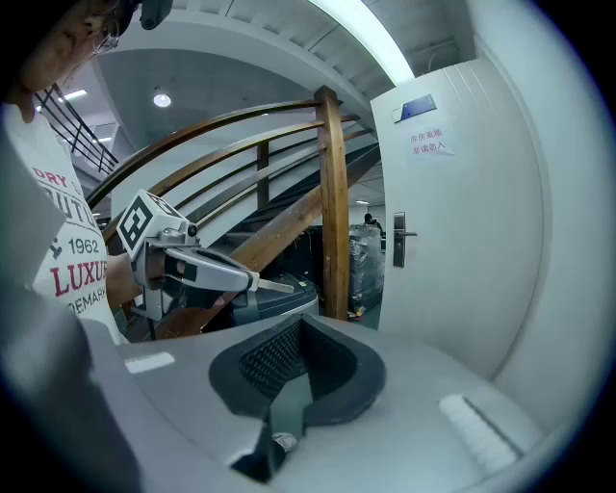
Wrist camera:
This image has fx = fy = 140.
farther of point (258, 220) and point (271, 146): point (271, 146)
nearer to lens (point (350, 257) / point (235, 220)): point (350, 257)
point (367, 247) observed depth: 1.56 metres
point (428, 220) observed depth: 0.66 metres
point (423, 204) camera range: 0.67 metres
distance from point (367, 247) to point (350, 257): 0.21 metres
